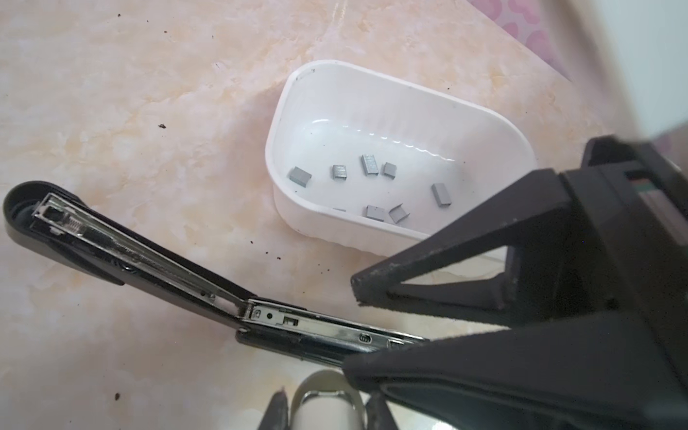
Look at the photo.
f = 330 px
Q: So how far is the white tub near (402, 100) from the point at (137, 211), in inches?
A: 10.6 inches
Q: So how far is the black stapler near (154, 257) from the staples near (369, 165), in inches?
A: 8.8 inches
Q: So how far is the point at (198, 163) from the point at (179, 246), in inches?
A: 3.2 inches
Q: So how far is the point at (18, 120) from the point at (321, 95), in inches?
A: 10.9 inches
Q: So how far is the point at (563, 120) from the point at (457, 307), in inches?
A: 18.6 inches
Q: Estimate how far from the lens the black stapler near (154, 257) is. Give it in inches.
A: 7.3 inches
